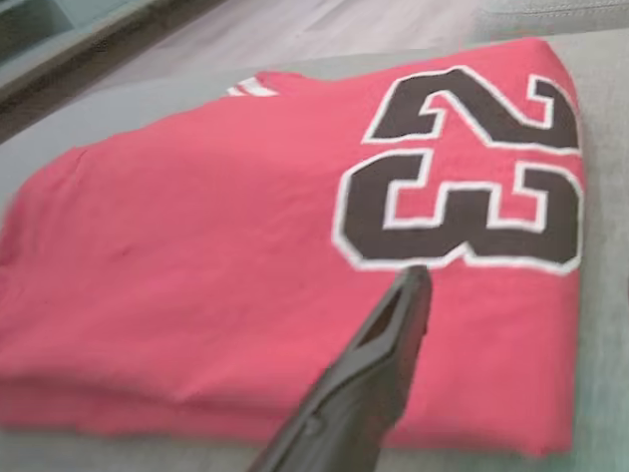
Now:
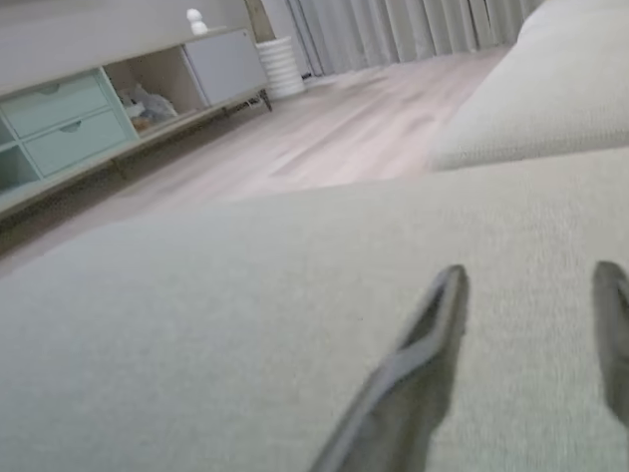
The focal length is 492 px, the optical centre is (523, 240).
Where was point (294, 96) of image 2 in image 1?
out of view
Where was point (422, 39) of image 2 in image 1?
out of view
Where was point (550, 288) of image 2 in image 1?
out of view
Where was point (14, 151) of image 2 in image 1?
out of view
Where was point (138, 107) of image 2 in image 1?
out of view
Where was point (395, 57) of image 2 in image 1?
out of view
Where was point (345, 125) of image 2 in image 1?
out of view
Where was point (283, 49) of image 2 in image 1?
out of view
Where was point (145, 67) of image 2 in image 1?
out of view
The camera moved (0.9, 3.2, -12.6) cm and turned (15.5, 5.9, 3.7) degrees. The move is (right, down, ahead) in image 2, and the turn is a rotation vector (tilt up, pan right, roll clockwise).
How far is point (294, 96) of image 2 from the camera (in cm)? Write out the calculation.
Same point in image 1: out of view, so can't triangulate
Depth by eye ≈ 325.1 cm
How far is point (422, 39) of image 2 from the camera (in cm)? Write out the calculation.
Same point in image 1: out of view, so can't triangulate
Depth by eye ≈ 362.7 cm
